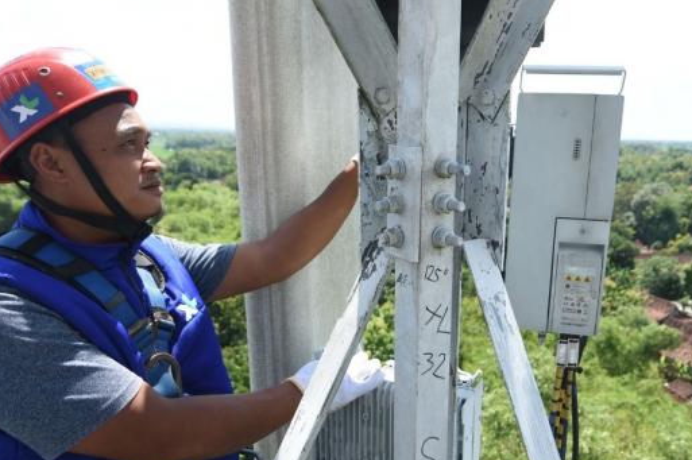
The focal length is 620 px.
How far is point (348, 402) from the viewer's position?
1.91 m

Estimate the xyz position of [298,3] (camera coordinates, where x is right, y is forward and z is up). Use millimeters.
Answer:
(-144, 1942, 704)

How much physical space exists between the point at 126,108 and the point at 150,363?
0.66m

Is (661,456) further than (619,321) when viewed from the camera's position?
No

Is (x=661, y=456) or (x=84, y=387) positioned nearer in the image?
(x=84, y=387)

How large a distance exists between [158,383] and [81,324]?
0.94 feet

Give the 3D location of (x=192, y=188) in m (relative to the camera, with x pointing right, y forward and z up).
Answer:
(-8.51, 35.08, 2.32)

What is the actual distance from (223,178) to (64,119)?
5616 centimetres

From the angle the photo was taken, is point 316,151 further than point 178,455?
Yes

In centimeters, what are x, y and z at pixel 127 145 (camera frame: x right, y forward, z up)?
(-56, 163, 22)

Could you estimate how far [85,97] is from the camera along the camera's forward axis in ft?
5.15

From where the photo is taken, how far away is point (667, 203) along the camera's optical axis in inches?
2284

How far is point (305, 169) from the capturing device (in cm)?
205

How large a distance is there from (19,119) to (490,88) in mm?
1132

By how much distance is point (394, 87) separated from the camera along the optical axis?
1.37 m

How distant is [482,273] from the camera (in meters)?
1.32

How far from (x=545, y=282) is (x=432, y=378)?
780 millimetres

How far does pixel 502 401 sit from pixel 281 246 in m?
5.64

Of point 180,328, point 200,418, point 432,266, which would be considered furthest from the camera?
point 180,328

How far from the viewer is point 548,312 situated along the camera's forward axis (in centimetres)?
193

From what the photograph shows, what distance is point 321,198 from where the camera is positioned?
2058 mm

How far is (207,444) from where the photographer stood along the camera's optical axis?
58.4 inches

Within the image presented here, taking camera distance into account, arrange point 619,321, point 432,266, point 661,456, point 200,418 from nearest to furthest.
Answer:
point 432,266 → point 200,418 → point 661,456 → point 619,321
